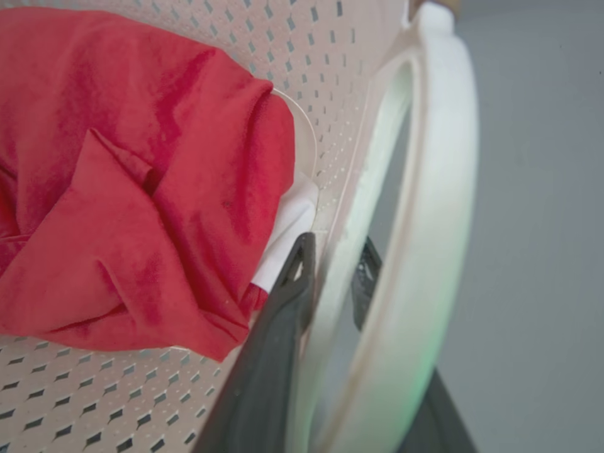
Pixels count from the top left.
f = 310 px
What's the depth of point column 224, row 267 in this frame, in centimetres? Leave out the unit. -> 18.1
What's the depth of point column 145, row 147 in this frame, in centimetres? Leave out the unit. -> 18.0
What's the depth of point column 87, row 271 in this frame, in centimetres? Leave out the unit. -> 15.6
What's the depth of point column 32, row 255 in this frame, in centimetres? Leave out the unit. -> 15.9
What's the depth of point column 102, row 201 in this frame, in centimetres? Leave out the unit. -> 16.6
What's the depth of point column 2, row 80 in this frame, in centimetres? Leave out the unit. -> 15.9
